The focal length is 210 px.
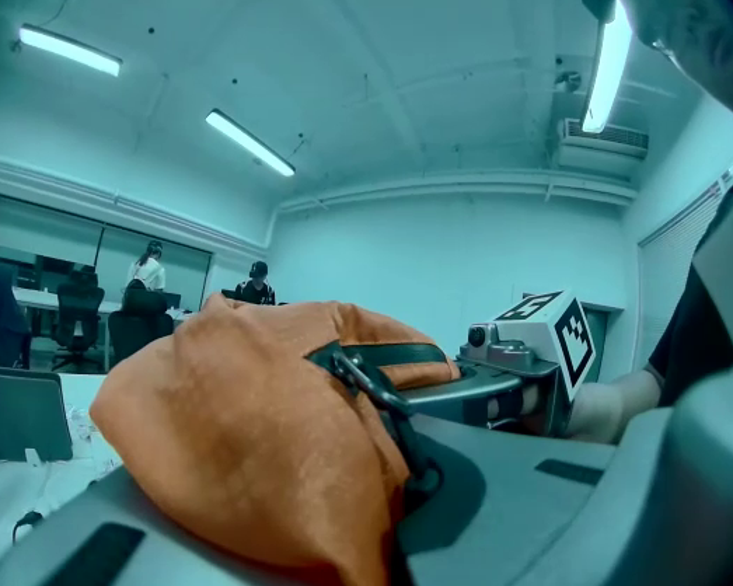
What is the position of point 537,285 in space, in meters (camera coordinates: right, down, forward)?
(1.781, -0.089, 1.926)

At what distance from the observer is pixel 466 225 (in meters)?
2.349

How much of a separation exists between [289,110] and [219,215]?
6.182ft

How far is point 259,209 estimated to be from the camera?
335.8cm

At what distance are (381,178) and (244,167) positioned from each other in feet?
7.369

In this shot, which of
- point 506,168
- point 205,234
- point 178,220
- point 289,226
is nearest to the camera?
point 506,168

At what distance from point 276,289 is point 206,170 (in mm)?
2242

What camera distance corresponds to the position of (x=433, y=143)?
7.453 ft

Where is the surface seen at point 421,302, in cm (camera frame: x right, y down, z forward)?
(62.0, 10.2, 238.6)

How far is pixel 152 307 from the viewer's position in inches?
41.37

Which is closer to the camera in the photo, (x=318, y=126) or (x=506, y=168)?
(x=506, y=168)

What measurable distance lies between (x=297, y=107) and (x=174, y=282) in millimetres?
3089

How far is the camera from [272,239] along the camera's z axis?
141.24 inches

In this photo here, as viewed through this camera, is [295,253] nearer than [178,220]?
No

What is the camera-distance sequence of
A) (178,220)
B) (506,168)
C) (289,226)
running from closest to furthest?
1. (506,168)
2. (178,220)
3. (289,226)

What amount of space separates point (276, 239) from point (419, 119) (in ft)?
9.440

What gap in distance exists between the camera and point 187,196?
232.9 cm

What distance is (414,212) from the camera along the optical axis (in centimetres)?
263.9

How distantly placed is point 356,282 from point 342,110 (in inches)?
83.29

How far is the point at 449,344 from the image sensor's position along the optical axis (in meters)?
2.171

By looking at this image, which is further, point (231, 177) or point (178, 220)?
point (231, 177)

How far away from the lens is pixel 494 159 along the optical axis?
7.185 feet

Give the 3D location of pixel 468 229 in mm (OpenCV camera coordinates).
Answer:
(1194, -739, 2329)
